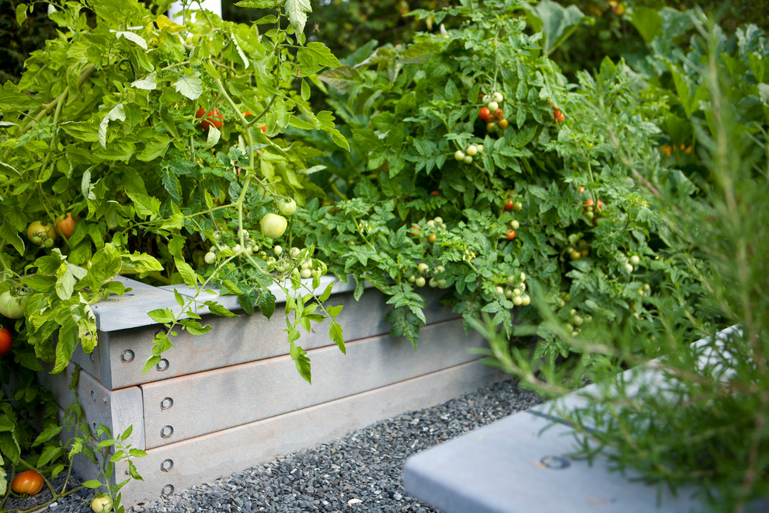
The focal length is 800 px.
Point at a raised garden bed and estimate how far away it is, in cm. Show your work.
Pixel: (255, 383)
Edge pixels: (60, 405), (501, 374)
Apparent span = √((501 − 60)² + (405 − 374)²) = 442 px
Physical span ≈ 117.7 cm
Depth = focal length × physical span ÷ apparent span = 800 × 117.7 ÷ 442 = 213.0 cm
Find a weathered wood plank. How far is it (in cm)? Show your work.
Pixel: (295, 430)
Edge pixels: (124, 489), (503, 374)
Apparent span = √((503 − 124)² + (489 − 374)²) = 396 px
Physical span ≈ 109.8 cm
Depth = focal length × physical span ÷ apparent span = 800 × 109.8 ÷ 396 = 221.8 cm
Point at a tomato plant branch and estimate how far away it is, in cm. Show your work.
Pixel: (242, 122)
Edge pixels: (210, 57), (241, 226)
Apparent span = √((241 − 210)² + (226 − 57)²) = 172 px
Physical span ≈ 42.6 cm
Depth = focal length × physical span ÷ apparent span = 800 × 42.6 ÷ 172 = 198.1 cm
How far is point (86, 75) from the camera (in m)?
2.16
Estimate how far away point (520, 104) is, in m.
2.50
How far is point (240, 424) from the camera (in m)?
2.13
